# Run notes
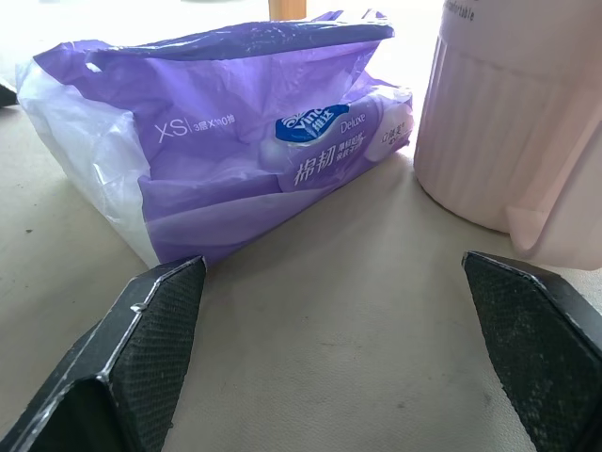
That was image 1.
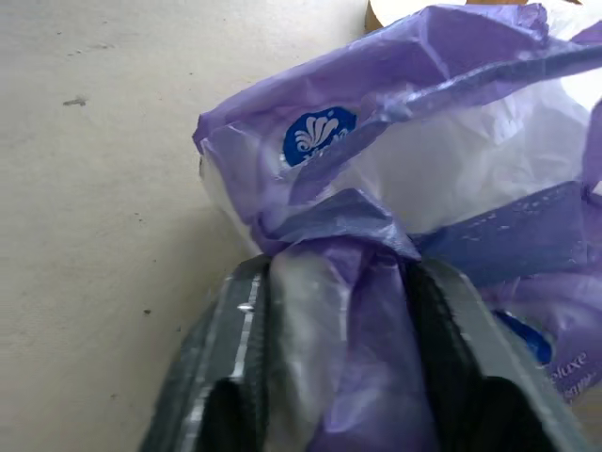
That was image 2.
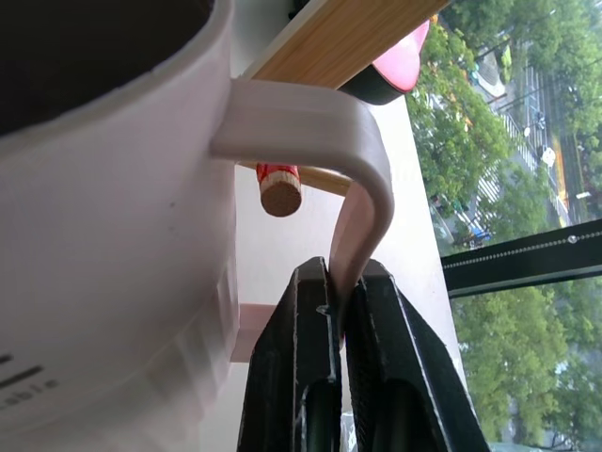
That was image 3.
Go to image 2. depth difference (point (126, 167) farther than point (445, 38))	4.3 cm.
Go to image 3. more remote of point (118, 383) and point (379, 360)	Point (118, 383).
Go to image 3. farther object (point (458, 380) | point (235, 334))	Point (235, 334).
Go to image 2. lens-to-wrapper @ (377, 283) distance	8.1 cm.
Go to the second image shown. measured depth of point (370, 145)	9.4 cm.
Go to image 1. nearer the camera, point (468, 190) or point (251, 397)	Point (251, 397).
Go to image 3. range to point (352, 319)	7.4 cm.
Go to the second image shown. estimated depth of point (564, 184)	9.4 cm.
